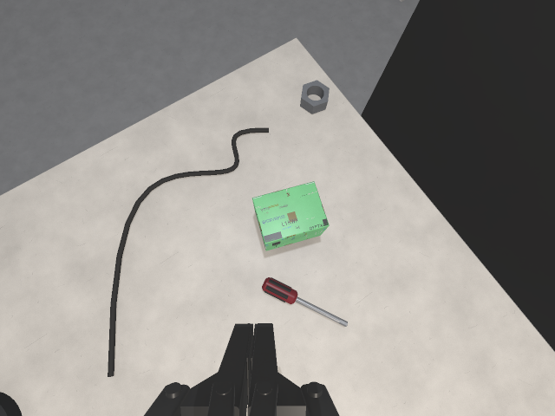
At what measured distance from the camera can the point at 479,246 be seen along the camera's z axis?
87.9 centimetres

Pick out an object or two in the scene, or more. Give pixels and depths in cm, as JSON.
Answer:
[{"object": "nut", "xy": [316, 91], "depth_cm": 44.5}, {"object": "box", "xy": [290, 215], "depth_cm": 33.6}, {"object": "screwdriver", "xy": [292, 296], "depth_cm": 35.8}]

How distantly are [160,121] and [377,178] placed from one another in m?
0.322

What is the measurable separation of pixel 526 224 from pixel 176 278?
2.548 ft

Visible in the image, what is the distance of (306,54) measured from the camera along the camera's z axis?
47.3 cm

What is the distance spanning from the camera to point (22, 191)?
406 mm

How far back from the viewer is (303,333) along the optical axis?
1.199ft

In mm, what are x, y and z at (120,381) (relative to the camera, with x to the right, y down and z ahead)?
(-181, 201, 348)

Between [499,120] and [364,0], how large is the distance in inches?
52.56

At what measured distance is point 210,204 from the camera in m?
0.406

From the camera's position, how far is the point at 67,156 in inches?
52.21

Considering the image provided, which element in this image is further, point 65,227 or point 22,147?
point 22,147

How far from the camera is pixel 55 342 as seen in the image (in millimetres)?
358

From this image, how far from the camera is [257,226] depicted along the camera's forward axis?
39.9 centimetres

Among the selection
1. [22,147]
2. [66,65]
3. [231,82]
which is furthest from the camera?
[66,65]

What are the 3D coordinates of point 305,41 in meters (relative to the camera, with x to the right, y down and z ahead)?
(0.142, -0.840, 1.512)

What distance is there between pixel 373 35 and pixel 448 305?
61.11 inches

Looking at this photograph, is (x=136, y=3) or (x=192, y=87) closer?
(x=192, y=87)
